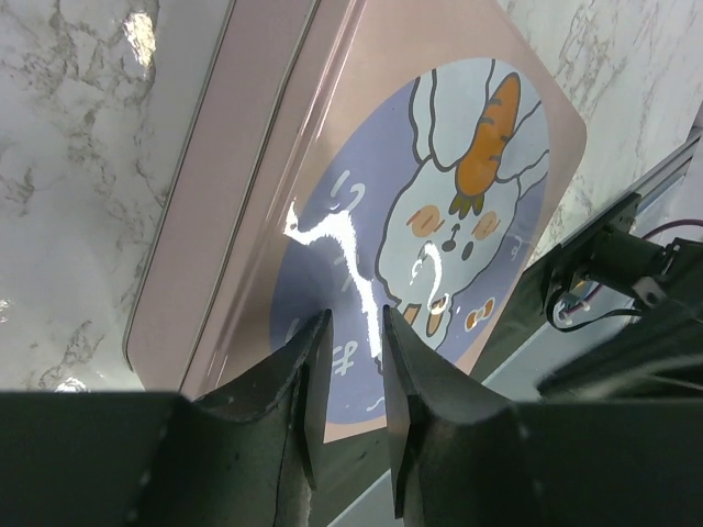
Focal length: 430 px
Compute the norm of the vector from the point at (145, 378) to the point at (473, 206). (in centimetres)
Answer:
14.4 cm.
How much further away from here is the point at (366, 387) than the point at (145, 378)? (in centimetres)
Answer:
3.2 cm.
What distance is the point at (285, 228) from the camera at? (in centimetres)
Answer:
12.1 cm.
